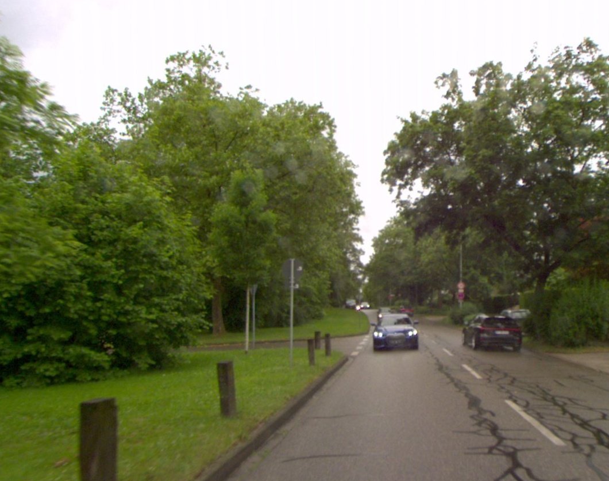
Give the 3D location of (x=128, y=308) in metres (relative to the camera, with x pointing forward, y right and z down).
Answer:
(13.51, -4.02, 1.70)

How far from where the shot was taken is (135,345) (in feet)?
45.7

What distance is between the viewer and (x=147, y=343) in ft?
46.9

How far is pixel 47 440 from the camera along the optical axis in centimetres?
708

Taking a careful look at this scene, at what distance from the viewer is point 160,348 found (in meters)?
14.7

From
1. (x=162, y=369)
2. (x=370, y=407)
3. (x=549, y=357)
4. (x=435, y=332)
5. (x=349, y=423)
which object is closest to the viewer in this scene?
(x=349, y=423)

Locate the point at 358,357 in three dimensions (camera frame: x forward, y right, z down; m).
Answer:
(18.10, 1.99, 4.14)

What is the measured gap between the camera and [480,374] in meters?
12.5

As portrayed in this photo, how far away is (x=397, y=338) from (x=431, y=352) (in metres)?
1.49

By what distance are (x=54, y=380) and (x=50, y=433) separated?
739 centimetres

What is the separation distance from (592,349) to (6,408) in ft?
57.4

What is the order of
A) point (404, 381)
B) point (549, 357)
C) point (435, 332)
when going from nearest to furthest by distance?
point (404, 381) < point (549, 357) < point (435, 332)

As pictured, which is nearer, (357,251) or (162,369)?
(162,369)

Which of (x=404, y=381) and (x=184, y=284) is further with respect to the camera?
(x=184, y=284)

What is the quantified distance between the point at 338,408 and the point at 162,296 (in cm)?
850

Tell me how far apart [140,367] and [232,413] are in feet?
30.5

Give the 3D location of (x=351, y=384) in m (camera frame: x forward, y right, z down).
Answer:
(11.89, 1.15, 3.34)

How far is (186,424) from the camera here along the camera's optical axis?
7610 millimetres

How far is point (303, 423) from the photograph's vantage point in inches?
318

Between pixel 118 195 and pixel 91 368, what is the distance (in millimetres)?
6111

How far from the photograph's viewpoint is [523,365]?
14.6 metres

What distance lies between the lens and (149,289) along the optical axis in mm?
15796

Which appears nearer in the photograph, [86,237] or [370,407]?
[370,407]
